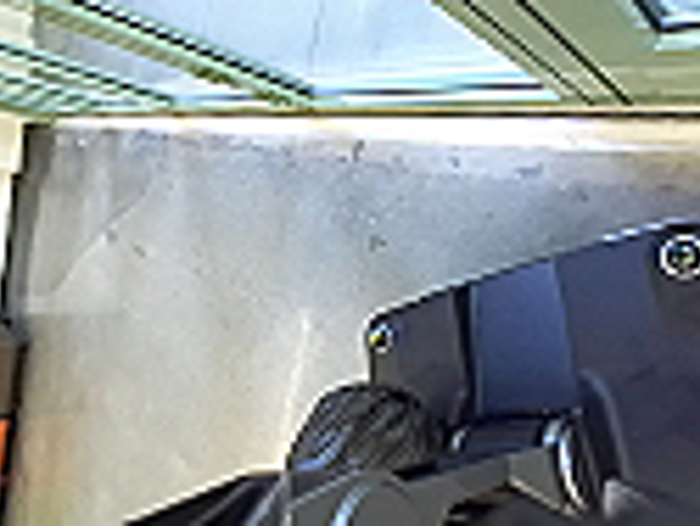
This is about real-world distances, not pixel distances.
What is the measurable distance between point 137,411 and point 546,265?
216.9cm

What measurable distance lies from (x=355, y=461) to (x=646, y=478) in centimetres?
37.1

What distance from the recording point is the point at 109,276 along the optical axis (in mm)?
2743

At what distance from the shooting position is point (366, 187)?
4.676 ft

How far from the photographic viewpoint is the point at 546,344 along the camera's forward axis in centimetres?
76.7

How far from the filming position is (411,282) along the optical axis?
50.77 inches

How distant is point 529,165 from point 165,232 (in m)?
1.74

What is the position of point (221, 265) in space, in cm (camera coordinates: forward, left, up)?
(196.2, 48.9, -1.1)

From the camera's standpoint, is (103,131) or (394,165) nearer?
(394,165)

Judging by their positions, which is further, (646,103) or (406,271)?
(406,271)

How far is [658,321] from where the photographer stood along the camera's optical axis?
0.63 m

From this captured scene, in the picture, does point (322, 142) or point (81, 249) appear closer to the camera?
point (322, 142)

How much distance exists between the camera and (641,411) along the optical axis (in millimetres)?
634

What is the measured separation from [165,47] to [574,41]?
92.3 cm

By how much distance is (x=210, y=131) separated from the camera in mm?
2080

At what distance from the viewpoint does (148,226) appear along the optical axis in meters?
2.44

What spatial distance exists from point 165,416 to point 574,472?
1.91 m

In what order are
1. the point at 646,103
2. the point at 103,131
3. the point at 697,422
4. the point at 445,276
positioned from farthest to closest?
1. the point at 103,131
2. the point at 445,276
3. the point at 646,103
4. the point at 697,422

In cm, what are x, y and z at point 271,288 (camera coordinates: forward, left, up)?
(172.3, 26.3, -8.5)

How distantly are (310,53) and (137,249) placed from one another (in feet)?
4.67

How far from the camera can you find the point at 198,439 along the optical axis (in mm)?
1980

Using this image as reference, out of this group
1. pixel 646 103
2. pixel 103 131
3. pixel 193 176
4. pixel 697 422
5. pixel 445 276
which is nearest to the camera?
pixel 697 422

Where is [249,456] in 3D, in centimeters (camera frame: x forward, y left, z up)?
(174.3, 34.1, -66.0)
